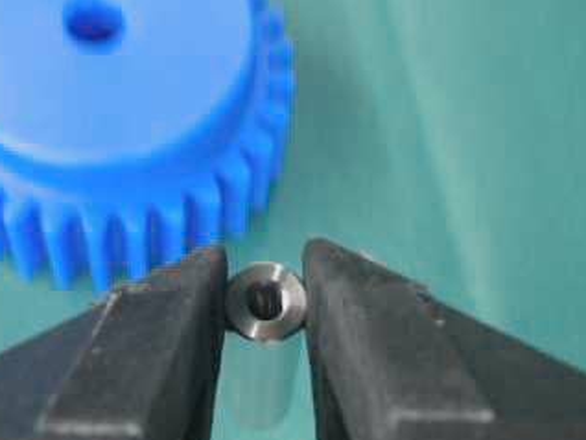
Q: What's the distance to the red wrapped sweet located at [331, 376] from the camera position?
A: I can't find the red wrapped sweet in this picture.
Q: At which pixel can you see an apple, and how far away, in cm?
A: There isn't an apple in this view.
Q: From this vantage point, how far off is the gear located at [100, 72]?
A: 22.1 cm.
